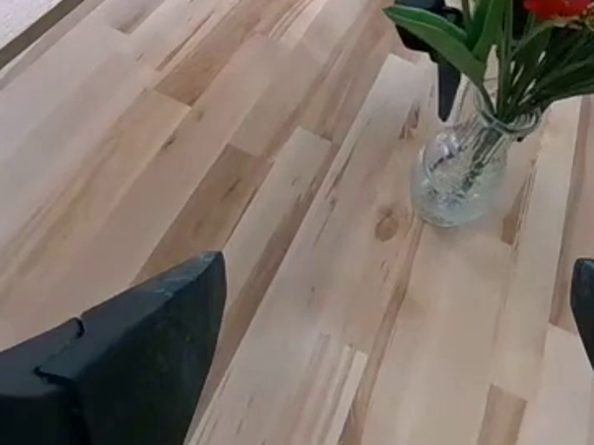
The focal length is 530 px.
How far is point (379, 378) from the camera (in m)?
0.383
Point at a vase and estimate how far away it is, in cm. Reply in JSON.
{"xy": [462, 160], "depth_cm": 42.7}
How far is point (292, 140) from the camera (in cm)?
47.7
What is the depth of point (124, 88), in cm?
46.1
